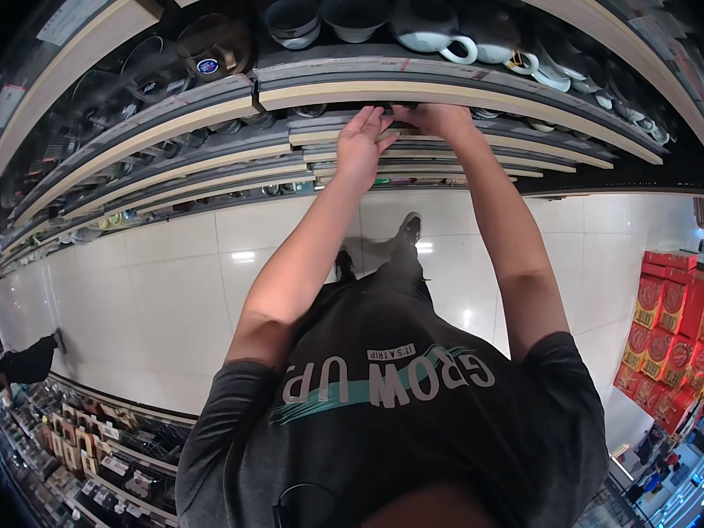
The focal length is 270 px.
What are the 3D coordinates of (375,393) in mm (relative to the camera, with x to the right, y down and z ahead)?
(22, 123, 237)

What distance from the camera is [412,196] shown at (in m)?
1.305

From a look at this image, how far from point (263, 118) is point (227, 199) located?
0.873 meters

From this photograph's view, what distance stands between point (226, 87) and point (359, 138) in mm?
196

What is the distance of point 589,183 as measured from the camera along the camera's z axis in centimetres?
74.3

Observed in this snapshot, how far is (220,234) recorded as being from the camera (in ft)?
4.472

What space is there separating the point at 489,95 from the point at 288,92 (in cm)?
25.2

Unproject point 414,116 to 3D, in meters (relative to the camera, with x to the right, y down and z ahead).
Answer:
(0.093, -0.226, 0.361)

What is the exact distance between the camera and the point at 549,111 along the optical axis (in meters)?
0.303

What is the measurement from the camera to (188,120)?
27.4cm

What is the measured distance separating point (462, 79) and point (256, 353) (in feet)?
1.398

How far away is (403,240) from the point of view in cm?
128.8

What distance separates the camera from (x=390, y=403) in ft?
0.734

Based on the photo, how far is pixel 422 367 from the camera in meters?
0.260

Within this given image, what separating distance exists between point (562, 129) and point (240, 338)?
756 mm

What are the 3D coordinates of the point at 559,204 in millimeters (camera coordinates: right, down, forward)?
(1364, -409, 1372)

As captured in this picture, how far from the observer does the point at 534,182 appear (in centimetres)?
98.5

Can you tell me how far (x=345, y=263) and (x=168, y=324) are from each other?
50.97 inches
